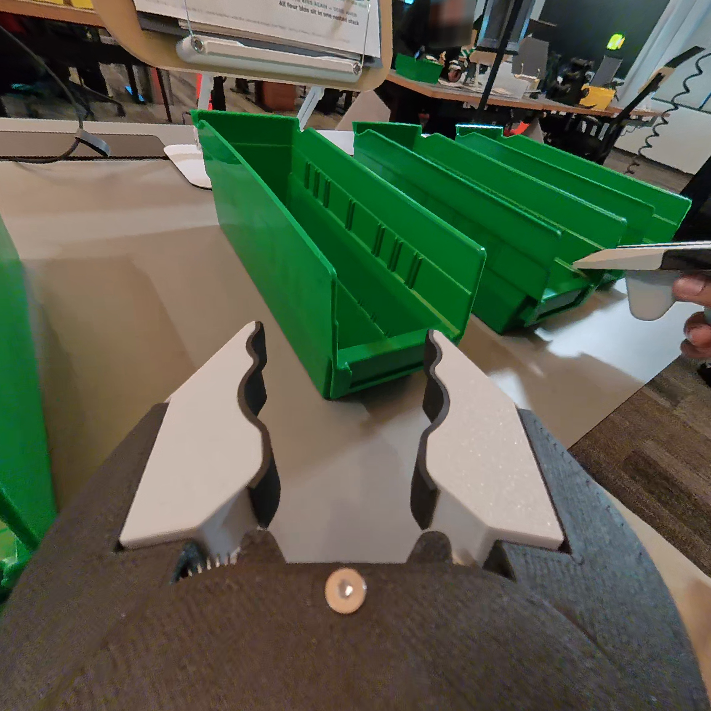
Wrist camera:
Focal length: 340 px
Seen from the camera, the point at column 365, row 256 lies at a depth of 11.4 in.
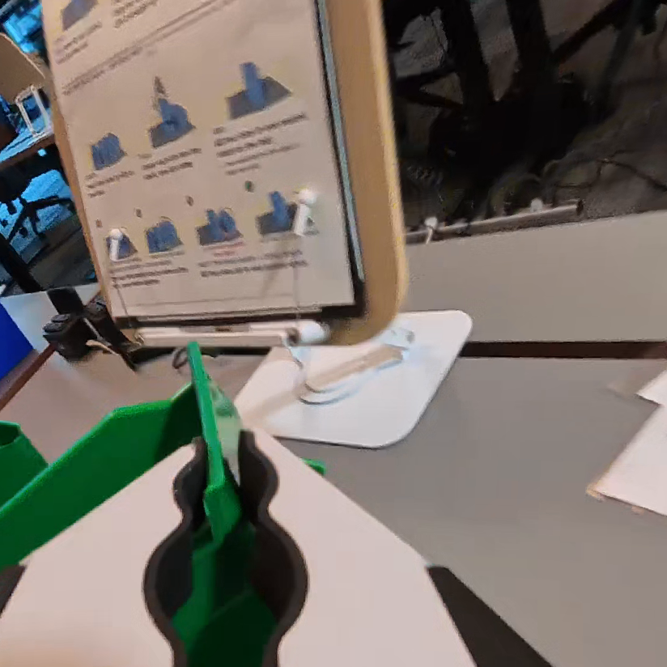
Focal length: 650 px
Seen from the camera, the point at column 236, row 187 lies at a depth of 18.9 in.
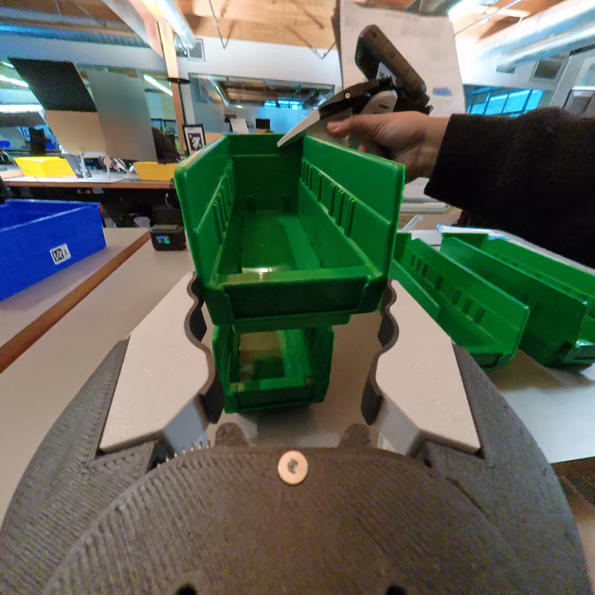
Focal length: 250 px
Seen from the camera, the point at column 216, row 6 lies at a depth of 182.9 in.
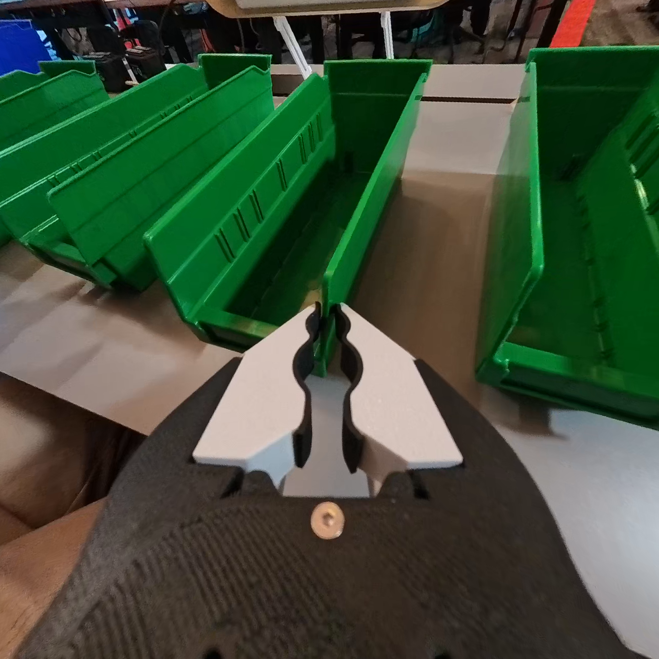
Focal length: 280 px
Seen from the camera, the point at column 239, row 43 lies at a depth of 70.4 in.
